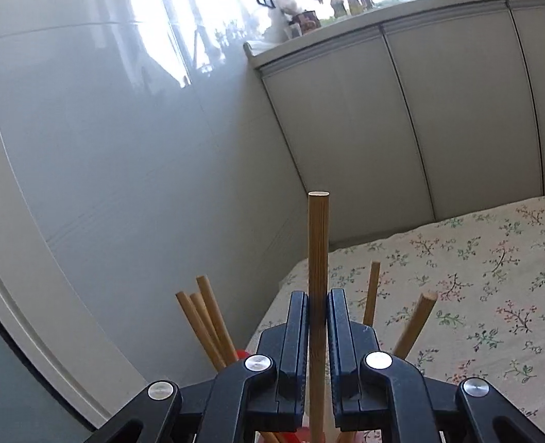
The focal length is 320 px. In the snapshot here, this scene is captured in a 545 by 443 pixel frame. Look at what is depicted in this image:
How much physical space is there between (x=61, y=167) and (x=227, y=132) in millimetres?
446

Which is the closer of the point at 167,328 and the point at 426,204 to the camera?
the point at 167,328

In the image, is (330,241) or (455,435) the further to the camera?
(330,241)

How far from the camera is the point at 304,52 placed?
0.854 meters

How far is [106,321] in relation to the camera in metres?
0.387

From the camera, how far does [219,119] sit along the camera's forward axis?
2.373ft

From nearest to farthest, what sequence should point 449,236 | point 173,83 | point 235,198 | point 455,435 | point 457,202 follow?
point 455,435
point 449,236
point 173,83
point 235,198
point 457,202

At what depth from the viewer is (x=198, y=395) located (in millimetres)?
75

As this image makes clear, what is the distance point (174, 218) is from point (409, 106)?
2.325ft

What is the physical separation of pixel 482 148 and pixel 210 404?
0.992 metres

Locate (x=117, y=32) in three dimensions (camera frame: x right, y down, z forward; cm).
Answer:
(-30.6, -34.8, 46.6)

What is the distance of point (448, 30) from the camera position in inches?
26.15

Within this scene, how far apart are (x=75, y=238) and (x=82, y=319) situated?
17.4 centimetres

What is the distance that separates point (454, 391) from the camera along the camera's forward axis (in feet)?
0.210

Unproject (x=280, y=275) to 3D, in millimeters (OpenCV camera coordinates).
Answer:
(21, 141, 825)

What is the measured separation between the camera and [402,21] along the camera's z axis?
0.706 meters

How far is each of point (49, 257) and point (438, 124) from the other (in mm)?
944

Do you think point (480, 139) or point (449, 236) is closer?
point (449, 236)

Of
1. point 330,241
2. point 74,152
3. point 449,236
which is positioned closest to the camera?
point 74,152

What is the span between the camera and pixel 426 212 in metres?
0.945

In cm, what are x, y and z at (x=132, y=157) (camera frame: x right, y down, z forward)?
(-23.7, -10.4, 48.8)

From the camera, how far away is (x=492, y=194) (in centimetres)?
82.7

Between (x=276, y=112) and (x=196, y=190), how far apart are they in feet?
1.614
